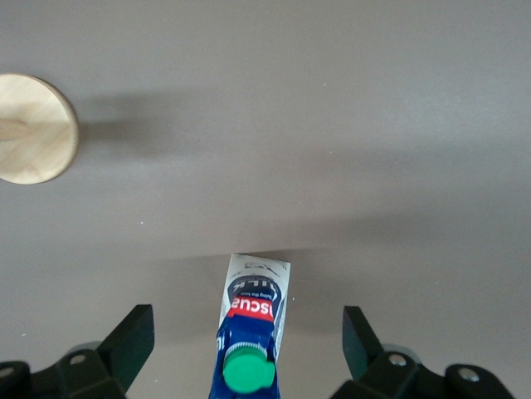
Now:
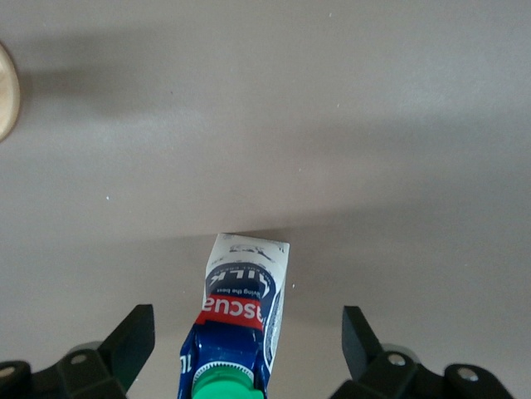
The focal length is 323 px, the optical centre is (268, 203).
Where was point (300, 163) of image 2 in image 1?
[300, 197]
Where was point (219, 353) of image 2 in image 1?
[243, 337]
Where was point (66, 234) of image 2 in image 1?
[105, 252]
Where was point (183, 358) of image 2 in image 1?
[219, 339]
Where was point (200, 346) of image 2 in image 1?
[230, 331]
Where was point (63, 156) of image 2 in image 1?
[108, 188]
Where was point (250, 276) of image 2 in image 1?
[264, 284]
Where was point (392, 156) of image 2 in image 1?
[374, 192]
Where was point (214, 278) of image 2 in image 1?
[236, 286]
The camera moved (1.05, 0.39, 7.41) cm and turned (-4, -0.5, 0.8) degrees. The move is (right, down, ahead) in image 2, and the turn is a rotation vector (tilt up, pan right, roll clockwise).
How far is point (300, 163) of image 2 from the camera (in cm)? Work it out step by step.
In image 1: (300, 197)
Lens distortion: small
Without the rotation = (300, 197) rotated by (4, 0.5, -0.8) degrees = (303, 174)
Disparity in y = 174 - 163 = 11 px
Pixels from centre = 174 - 203 = -29 px
Depth = (focal length * move down - pixels from centre * move ahead) / disparity = (323 * 0.39 - (-29) * 7.41) / 11 = (125.97 - (-214.89)) / 11 = 340.86 / 11 = 31.0 cm
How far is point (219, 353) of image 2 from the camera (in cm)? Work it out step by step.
In image 1: (243, 337)
Lens distortion: small
Without the rotation = (243, 337) rotated by (4, 0.5, -0.8) degrees = (248, 312)
Disparity in y = 312 - 353 = -41 px
Pixels from centre = 312 - 203 = 109 px
Depth = (focal length * move down - pixels from centre * move ahead) / disparity = (323 * 0.39 - 109 * 7.41) / (-41) = (125.97 - 807.69) / (-41) = -681.72 / (-41) = 16.6 cm
